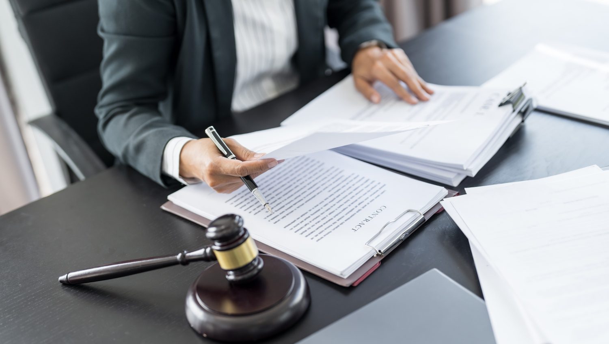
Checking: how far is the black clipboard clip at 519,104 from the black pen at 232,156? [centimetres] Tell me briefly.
It's about 36.9 centimetres.
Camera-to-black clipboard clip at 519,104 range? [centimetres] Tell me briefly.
Around 99.7 centimetres.
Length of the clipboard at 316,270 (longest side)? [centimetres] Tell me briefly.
Probably 28.8 centimetres.
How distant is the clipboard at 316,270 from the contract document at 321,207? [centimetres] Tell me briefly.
My estimate is 10.3 centimetres.
